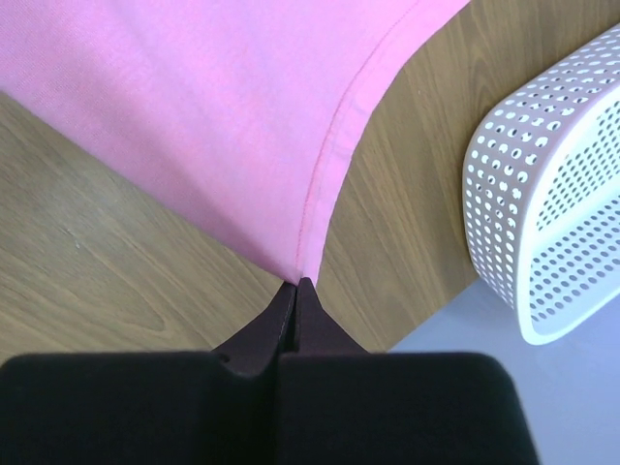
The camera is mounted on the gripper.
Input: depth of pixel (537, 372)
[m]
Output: About 0.357 meters.
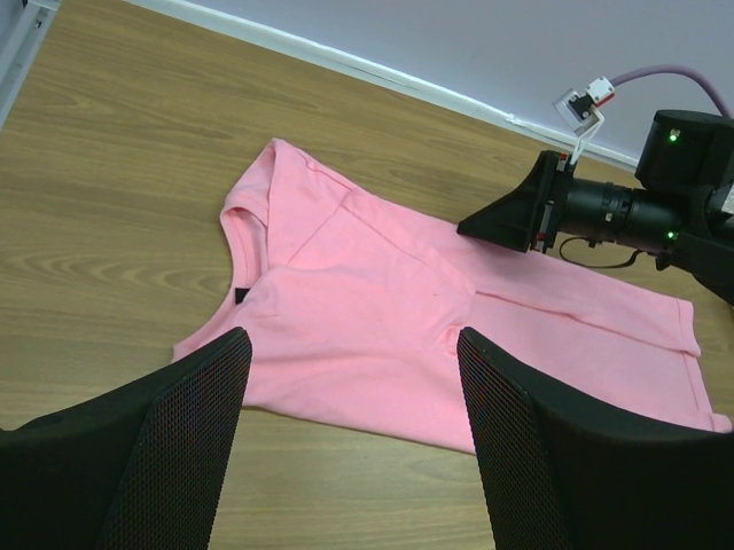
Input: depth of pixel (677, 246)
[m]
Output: About 0.382 meters.
